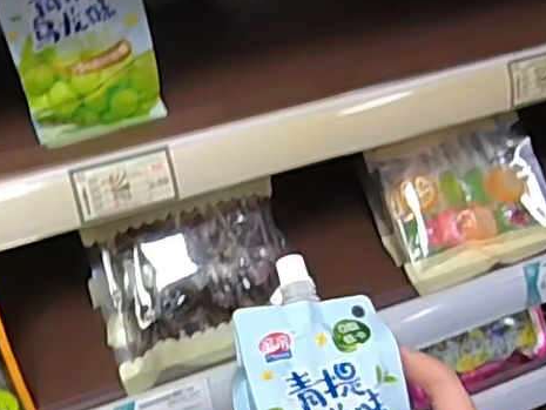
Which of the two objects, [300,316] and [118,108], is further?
[118,108]

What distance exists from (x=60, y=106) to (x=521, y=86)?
1.082ft

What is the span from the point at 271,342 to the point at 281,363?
0.040 ft

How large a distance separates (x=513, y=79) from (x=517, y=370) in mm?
373

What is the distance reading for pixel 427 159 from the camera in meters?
0.610

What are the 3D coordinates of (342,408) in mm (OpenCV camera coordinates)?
(34, 100, 354)

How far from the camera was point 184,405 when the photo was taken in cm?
51.0

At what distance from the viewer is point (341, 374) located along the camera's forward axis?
0.366m

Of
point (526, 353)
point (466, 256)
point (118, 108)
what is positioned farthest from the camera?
point (526, 353)

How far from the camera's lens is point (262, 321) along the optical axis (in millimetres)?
372

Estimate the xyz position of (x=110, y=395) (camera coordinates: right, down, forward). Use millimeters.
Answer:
(-119, 140, 518)

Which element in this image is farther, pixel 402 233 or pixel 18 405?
pixel 402 233

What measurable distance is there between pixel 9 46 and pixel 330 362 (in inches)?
9.94

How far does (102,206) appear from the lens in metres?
0.429

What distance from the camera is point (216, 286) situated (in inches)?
20.48

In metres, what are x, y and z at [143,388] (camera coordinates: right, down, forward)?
(-0.092, 0.130, 0.500)

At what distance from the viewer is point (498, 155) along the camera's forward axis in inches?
24.67

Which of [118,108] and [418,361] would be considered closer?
[418,361]

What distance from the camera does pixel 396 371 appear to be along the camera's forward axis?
0.370 meters

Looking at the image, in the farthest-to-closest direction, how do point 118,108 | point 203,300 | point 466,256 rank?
point 466,256 → point 203,300 → point 118,108

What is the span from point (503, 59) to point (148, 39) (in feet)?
0.856

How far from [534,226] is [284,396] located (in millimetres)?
358

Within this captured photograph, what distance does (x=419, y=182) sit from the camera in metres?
0.603
